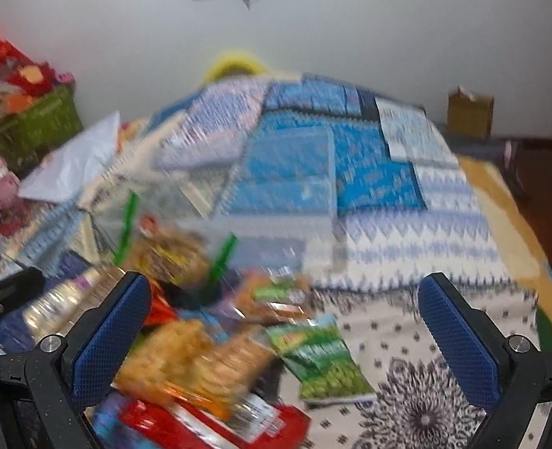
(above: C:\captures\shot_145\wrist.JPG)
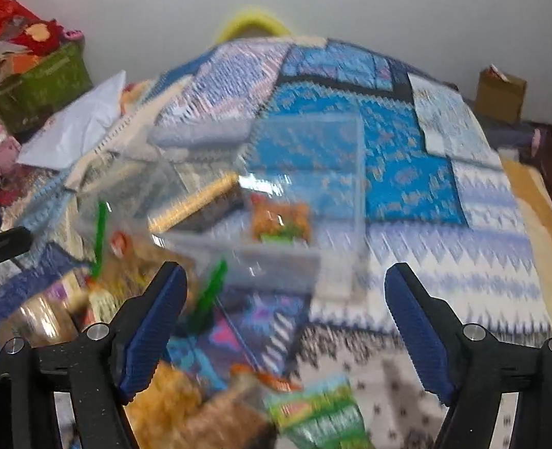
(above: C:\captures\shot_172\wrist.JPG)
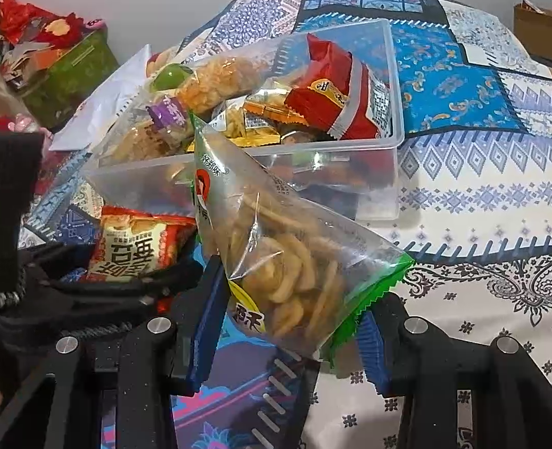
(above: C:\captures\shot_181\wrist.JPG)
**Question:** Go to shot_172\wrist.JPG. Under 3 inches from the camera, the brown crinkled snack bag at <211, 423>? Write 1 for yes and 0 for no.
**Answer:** 0

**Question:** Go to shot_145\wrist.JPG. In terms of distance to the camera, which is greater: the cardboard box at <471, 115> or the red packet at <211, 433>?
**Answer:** the cardboard box

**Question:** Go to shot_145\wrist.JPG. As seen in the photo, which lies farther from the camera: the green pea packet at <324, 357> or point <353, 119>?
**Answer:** point <353, 119>

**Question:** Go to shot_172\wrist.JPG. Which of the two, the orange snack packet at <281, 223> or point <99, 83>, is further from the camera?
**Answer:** point <99, 83>

